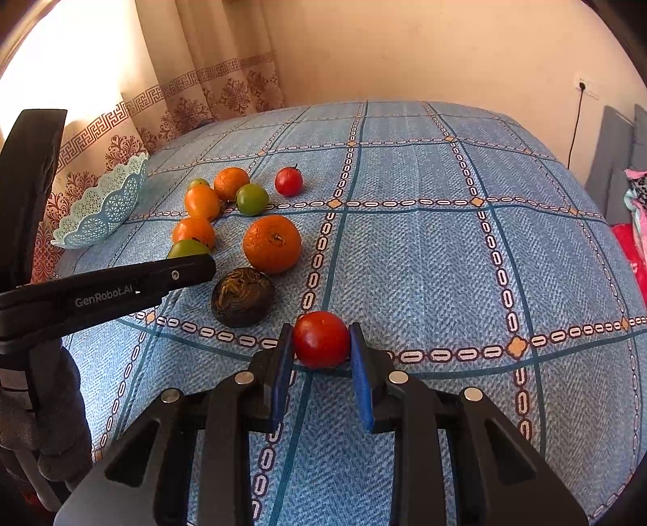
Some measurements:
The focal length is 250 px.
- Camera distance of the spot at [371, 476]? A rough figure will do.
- That's 8 cm.
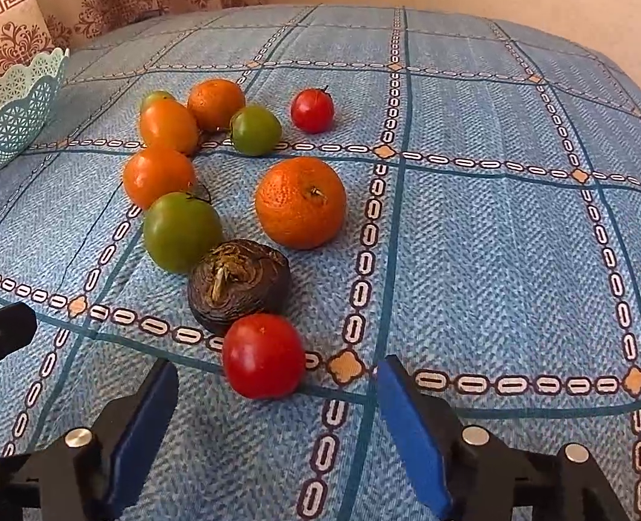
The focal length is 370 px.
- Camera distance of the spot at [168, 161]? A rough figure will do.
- That's 17 cm.
